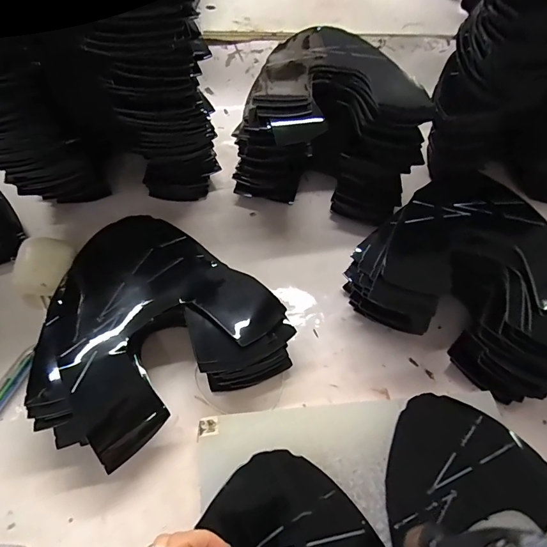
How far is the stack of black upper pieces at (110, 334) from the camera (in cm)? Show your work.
Edge pixels: (33, 429), (271, 290)
Physical size ≈ 25.9 cm
Size in pixels = √((271 − 33)² + (429 − 290)²) = 276 px
Focal length ≈ 380 px
Depth = focal length × physical size / size in pixels = 380 × 25.9 / 276 = 35.7 cm
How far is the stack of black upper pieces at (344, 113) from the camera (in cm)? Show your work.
Edge pixels: (245, 102), (423, 143)
Physical size ≈ 22.9 cm
Size in pixels = √((423 − 245)² + (143 − 102)²) = 183 px
Depth = focal length × physical size / size in pixels = 380 × 22.9 / 183 = 47.6 cm
